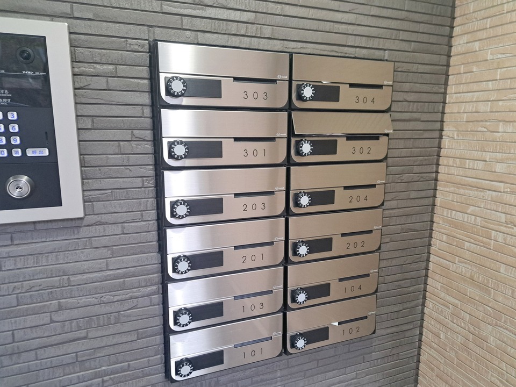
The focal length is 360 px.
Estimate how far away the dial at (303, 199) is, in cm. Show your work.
Endpoints: (303, 191), (303, 208)
Real span ≈ 3.7 cm
Apparent span = 208 − 191 = 17 px
Distance = focal length × real span / apparent span = 360 × 3.7 / 17 = 78.4 cm
